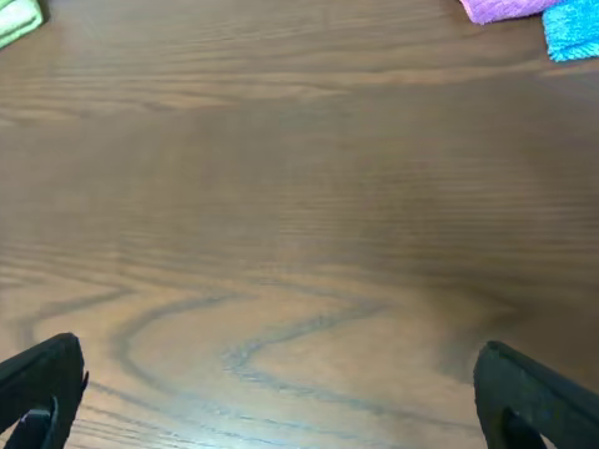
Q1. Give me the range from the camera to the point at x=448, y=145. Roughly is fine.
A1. I'd estimate 12 inches.

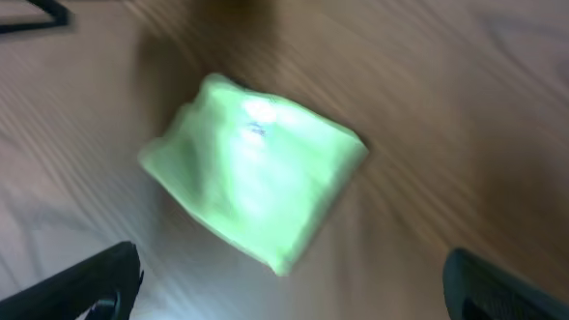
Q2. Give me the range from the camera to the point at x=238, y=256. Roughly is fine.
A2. I'd estimate 11 inches.

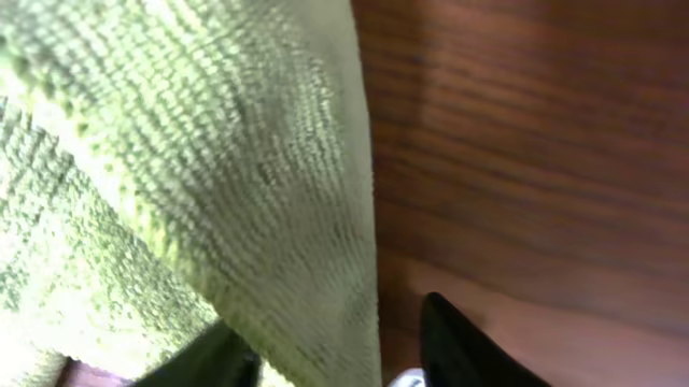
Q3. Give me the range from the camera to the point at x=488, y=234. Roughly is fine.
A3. I'd estimate 4 inches.

